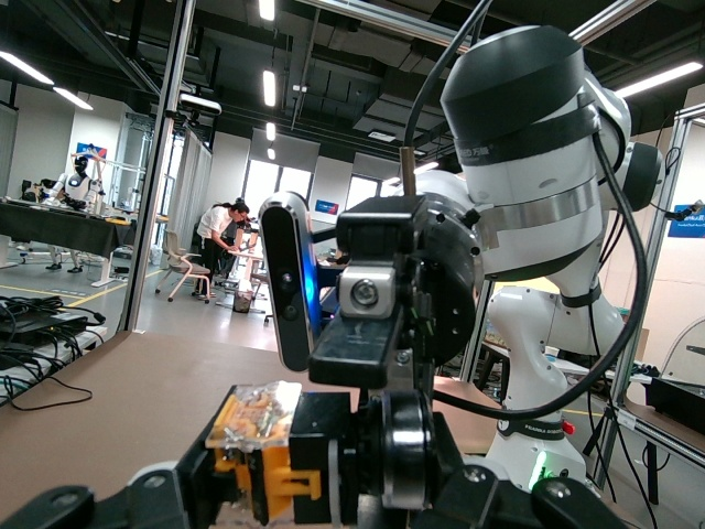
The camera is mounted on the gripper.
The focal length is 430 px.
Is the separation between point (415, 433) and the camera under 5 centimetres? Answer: No
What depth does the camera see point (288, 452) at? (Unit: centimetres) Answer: 12 centimetres
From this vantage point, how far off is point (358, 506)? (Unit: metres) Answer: 0.13 metres
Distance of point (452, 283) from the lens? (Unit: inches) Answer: 8 inches
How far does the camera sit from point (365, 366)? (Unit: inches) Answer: 5 inches
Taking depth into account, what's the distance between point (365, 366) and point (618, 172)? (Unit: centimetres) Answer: 38 centimetres
